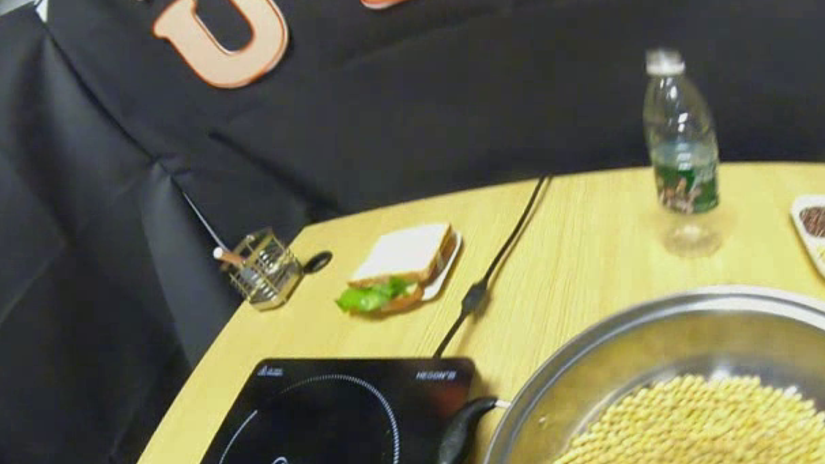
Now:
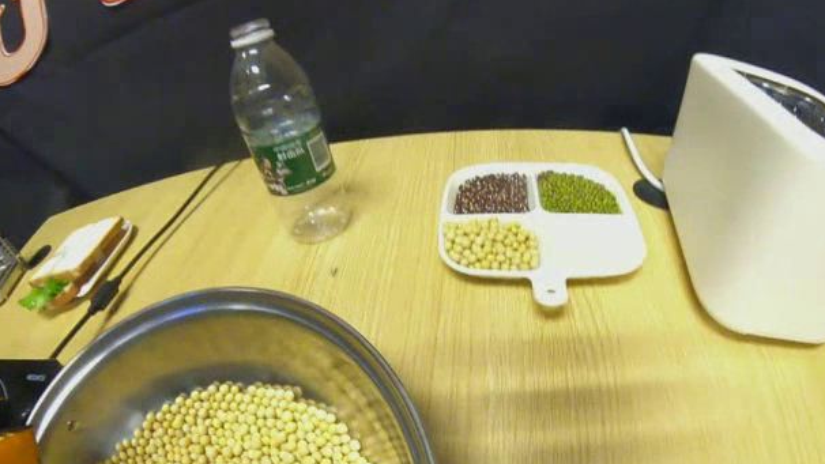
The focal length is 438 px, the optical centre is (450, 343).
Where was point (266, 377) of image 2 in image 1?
[729, 369]
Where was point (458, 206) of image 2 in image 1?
[810, 231]
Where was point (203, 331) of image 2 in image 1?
[689, 329]
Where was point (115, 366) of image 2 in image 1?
[589, 362]
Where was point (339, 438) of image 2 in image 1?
[807, 413]
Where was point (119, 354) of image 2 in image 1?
[597, 350]
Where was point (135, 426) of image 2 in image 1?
[591, 420]
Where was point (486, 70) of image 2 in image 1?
[769, 105]
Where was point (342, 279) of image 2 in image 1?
hidden
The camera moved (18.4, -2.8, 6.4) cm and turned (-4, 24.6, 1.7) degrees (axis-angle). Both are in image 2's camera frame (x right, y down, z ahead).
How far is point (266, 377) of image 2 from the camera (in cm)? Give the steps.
Same point in image 1: (729, 369)
Lens distortion: too large to triangulate
Depth by eye ≈ 25.0 cm
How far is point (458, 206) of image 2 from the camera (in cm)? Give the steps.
Same point in image 1: (810, 231)
Lens distortion: too large to triangulate
Depth by eye ≈ 35.6 cm
